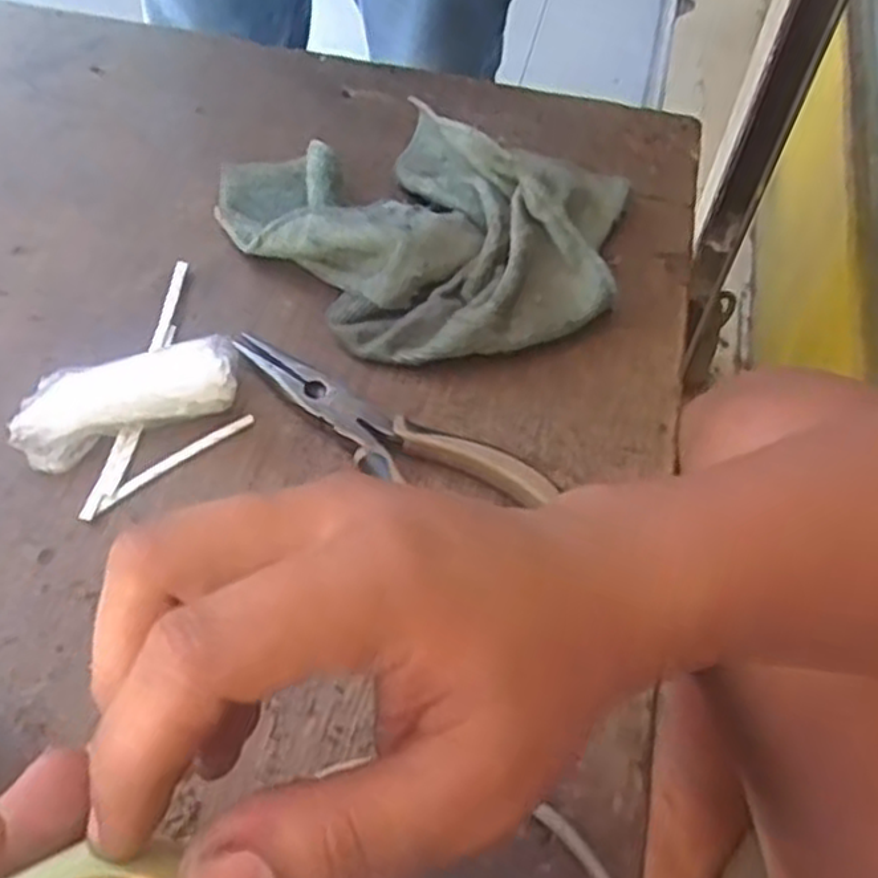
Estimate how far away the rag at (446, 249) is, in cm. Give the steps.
Edge pixels: (229, 166), (605, 312)
Real span: about 22.2 cm
Span in pixels = sqrt((605 - 229)^2 + (312 - 166)^2) = 403 px
Focal length: about 920 px
Depth = focal length * real span / span in pixels = 920 * 22.2 / 403 = 50.7 cm
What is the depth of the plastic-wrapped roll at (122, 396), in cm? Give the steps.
Edge pixels: (9, 442), (235, 357)
Real span: about 11.5 cm
Span in pixels = sqrt((235 - 9)^2 + (442 - 357)^2) = 241 px
Depth = focal length * real span / span in pixels = 920 * 11.5 / 241 = 43.9 cm
